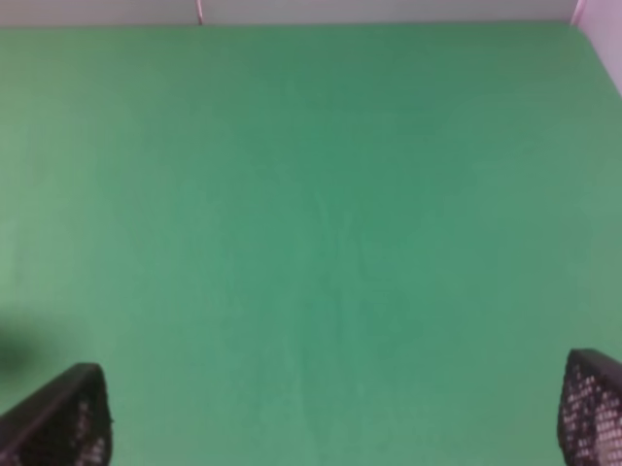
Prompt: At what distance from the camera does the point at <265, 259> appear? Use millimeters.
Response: 451

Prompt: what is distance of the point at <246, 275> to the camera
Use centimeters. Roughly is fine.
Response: 44

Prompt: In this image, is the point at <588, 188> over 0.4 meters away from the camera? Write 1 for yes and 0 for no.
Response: 1

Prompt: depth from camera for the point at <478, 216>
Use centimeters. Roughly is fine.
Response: 48

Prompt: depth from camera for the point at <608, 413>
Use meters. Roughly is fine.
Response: 0.10

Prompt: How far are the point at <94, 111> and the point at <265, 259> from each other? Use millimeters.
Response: 242

